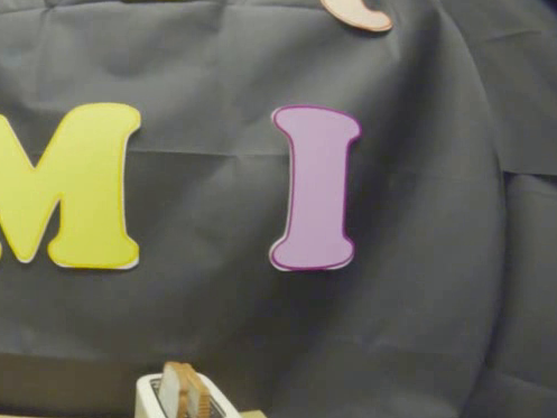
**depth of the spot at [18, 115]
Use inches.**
approx. 19.8 in

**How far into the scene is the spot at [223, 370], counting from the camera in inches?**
approx. 22.6 in

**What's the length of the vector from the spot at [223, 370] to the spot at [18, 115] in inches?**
approx. 24.3 in

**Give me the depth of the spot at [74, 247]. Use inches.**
approx. 19.5 in

